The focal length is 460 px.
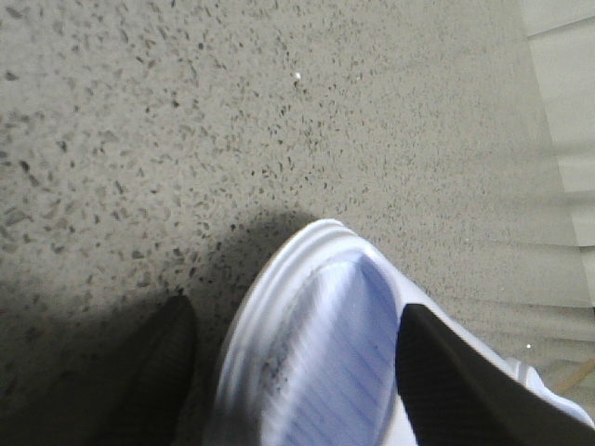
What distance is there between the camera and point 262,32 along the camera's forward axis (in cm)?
16.1

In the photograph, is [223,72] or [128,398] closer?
[128,398]

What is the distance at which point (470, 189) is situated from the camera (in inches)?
12.72

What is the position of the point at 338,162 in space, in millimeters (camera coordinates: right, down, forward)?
(17, -18, 195)

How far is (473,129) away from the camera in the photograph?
33.2cm

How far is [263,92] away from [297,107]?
19mm

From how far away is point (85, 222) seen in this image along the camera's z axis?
0.110 m

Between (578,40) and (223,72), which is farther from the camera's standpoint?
(578,40)

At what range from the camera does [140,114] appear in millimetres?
122

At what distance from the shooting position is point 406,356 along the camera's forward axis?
0.352 feet

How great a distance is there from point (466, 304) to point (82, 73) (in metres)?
0.274

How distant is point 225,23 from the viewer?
0.483 feet

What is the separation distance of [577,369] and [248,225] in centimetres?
66.6

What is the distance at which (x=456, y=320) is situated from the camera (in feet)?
0.963

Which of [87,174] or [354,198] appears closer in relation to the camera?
[87,174]

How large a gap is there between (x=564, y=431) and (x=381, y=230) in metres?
0.157

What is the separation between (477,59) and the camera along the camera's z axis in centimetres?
34.3

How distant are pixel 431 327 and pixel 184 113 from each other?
0.088m

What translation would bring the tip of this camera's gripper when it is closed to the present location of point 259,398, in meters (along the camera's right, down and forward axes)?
(-0.009, 0.016, 0.001)

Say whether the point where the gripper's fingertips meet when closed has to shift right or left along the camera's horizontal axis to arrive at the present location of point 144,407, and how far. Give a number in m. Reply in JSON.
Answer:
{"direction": "left", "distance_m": 0.026}

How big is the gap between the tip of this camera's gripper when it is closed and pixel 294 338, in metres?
0.024

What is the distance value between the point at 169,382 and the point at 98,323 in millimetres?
29

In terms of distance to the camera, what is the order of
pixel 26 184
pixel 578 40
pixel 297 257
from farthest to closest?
pixel 578 40 > pixel 297 257 > pixel 26 184

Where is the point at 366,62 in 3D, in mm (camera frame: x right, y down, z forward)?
(32, -67, 216)

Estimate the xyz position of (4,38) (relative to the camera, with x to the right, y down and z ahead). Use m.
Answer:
(-0.062, -0.035, 0.098)

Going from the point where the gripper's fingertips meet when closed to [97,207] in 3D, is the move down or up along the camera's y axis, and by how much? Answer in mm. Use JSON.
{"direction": "up", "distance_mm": 32}

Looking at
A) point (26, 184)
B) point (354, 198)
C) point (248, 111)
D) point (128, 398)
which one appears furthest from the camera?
point (354, 198)
